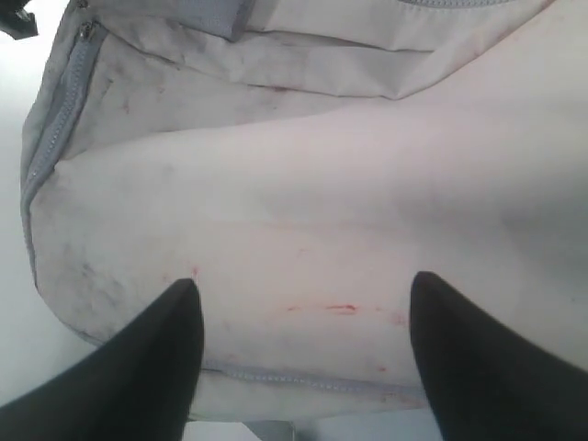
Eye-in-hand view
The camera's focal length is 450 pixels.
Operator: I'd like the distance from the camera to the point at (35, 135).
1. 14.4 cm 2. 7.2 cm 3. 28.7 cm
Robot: 3. 28.7 cm
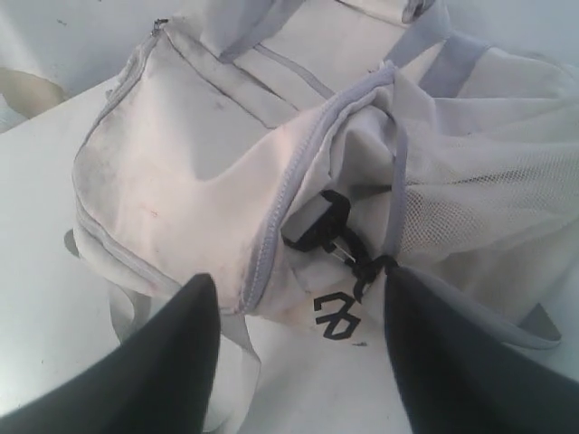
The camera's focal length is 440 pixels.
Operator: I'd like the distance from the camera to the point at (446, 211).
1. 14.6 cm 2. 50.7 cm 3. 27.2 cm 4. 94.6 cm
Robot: 3. 27.2 cm
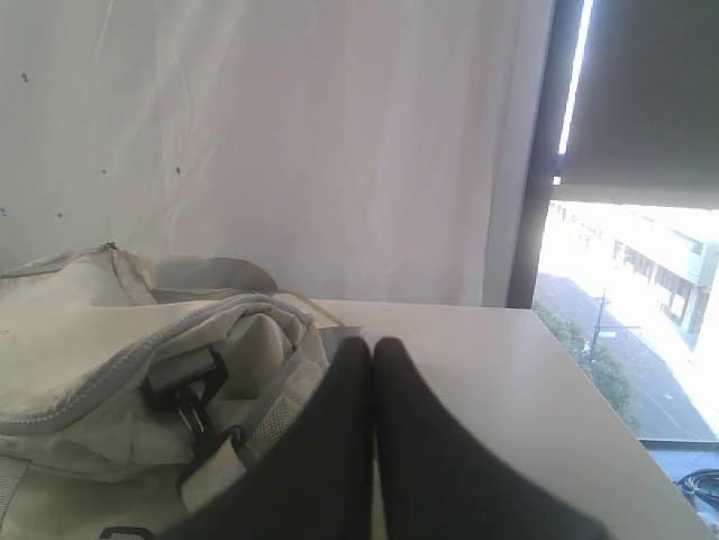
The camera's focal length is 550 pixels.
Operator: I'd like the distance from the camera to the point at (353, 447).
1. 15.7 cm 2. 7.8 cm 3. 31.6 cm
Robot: 2. 7.8 cm
